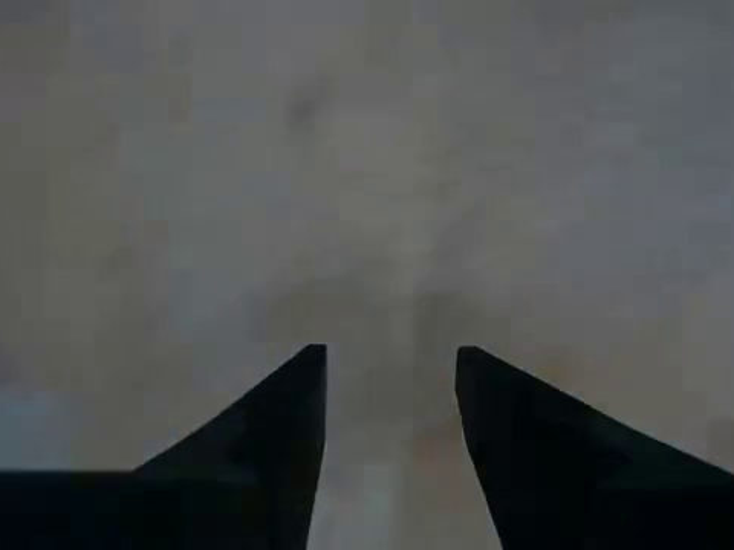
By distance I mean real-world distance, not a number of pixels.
> I'd like to know the distance between the spot at pixel (445, 216) and the spot at pixel (565, 410). Roughly is fine.
~7 centimeters
> How much is the distance from the spot at pixel (549, 379) to the spot at pixel (493, 245)? Roughly is fine.
~4 centimeters
> Estimate the camera's range to the spot at pixel (565, 410). Roughly is fine.
~7 centimeters
> How much distance separates the camera from the spot at pixel (445, 216)? Roughly is fine.
~14 centimeters
> How far does the spot at pixel (19, 171) lie from the point of view of this shot? Roughly is fine.
~13 centimeters
> From the camera, how far is the spot at pixel (285, 222)? Roughly is fine.
~13 centimeters
> camera to the spot at pixel (493, 245) distance pls
Roughly is fine.
~14 centimeters
